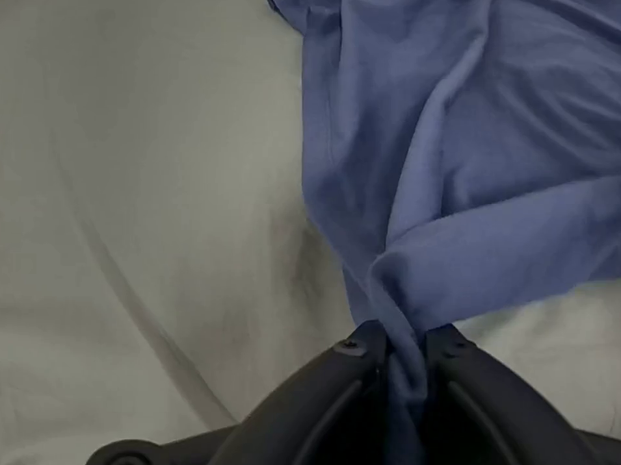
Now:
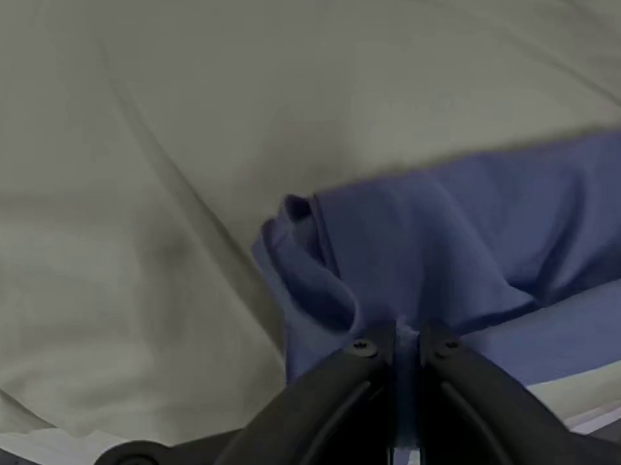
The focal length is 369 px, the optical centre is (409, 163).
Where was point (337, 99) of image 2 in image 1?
[262, 211]
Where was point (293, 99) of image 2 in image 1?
[224, 214]
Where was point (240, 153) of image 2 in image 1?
[181, 270]
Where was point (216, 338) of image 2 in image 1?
[173, 432]
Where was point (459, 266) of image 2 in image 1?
hidden
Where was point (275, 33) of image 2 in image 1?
[208, 150]
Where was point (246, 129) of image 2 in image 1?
[185, 247]
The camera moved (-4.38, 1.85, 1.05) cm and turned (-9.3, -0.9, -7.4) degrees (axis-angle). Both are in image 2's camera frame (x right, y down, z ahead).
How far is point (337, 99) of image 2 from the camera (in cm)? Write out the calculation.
Same point in image 1: (262, 211)
Lens distortion: too large to triangulate
Estimated depth ≈ 19.4 cm
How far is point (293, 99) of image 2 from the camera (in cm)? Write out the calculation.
Same point in image 1: (224, 214)
Lens distortion: too large to triangulate
Estimated depth ≈ 19.0 cm
